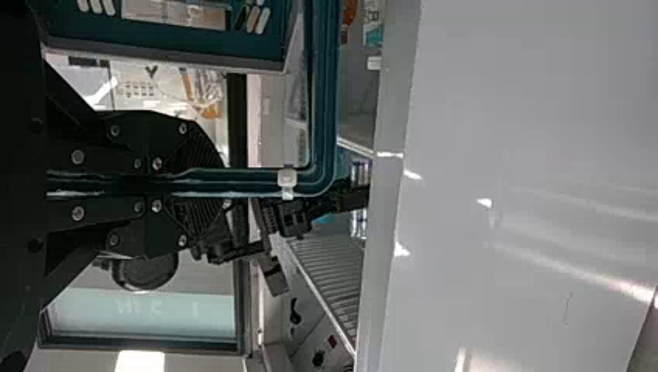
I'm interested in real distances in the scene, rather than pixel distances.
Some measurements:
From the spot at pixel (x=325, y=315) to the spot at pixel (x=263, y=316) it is 0.17 meters.
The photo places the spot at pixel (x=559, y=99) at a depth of 0.30 meters.
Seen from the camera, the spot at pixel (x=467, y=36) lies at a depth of 0.24 meters.
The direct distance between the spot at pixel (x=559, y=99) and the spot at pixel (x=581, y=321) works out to 0.32 meters.
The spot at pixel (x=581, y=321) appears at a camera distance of 0.44 meters.
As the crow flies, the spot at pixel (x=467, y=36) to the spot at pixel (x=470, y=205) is 0.14 meters.
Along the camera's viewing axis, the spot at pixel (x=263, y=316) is 0.91 meters out.
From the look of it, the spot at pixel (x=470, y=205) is 0.29 meters from the camera.
